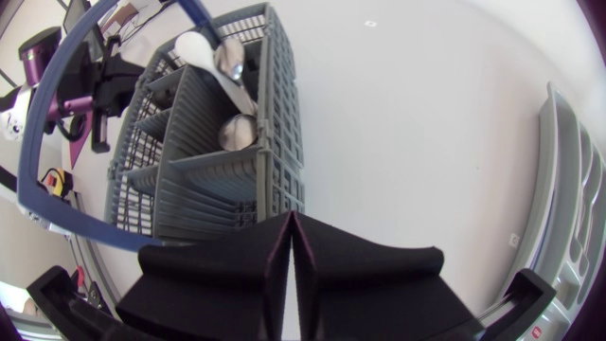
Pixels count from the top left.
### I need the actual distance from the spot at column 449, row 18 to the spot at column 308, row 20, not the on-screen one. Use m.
0.283 metres.

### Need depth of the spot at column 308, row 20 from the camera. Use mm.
327 millimetres.

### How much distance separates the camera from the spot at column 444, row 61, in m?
0.235 metres.

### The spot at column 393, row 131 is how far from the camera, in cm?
21.8 centimetres.

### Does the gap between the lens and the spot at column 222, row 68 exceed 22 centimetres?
Nope.

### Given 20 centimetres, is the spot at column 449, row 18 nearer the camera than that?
Nope.

